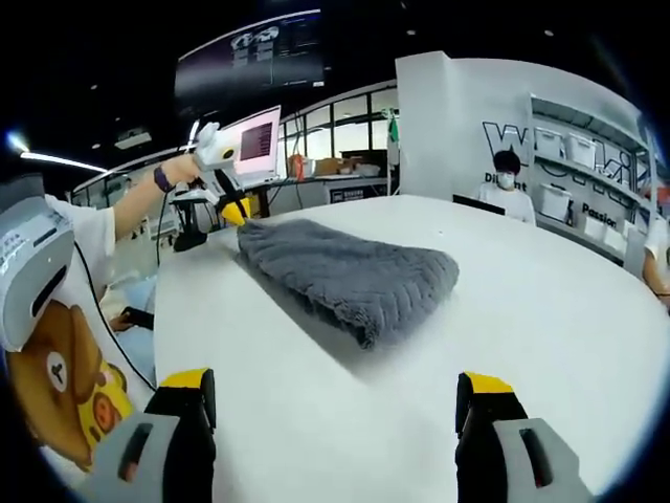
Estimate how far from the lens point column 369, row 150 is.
3.31 m
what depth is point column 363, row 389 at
0.16 m
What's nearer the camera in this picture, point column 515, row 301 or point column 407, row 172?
point column 515, row 301
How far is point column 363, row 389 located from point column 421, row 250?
0.20 m
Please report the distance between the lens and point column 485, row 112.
1.57 m
